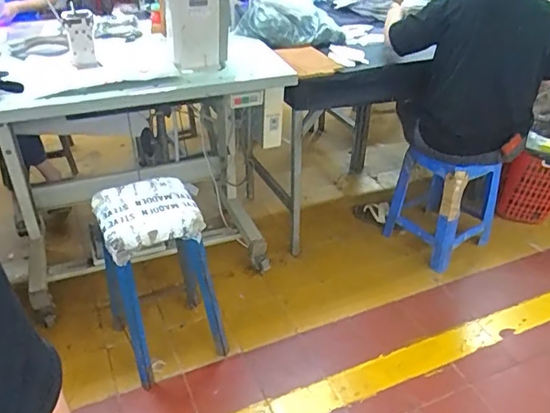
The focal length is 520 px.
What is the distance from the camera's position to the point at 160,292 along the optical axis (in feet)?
6.235

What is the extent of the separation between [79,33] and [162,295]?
90.8 centimetres

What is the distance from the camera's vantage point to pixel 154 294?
187.6cm

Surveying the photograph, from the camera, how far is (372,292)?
190.1 centimetres

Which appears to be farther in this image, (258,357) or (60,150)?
(60,150)

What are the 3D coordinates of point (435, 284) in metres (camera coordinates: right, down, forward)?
(0.590, 0.286, 1.926)

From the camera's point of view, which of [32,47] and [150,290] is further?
[150,290]

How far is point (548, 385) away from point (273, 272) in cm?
99.6

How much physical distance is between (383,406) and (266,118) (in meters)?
0.966

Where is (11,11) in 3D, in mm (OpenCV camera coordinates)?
(-979, -726, 1953)

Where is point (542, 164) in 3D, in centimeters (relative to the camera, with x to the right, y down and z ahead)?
(104.2, -16.2, 203.4)

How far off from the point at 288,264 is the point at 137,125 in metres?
0.784

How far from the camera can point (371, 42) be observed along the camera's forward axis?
1943mm

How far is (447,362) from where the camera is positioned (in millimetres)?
1648

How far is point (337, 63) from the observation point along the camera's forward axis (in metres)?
1.770

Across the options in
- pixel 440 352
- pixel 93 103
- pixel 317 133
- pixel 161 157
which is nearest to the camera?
pixel 93 103

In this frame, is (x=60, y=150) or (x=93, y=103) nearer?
(x=93, y=103)

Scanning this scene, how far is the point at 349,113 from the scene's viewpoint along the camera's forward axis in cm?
256.6

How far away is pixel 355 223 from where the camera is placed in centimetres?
223.1

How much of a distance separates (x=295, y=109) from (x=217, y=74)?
0.274m

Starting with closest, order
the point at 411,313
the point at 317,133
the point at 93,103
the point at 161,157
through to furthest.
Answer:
the point at 93,103, the point at 411,313, the point at 161,157, the point at 317,133

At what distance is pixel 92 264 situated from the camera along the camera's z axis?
1.780 meters

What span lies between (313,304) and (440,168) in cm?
66.5
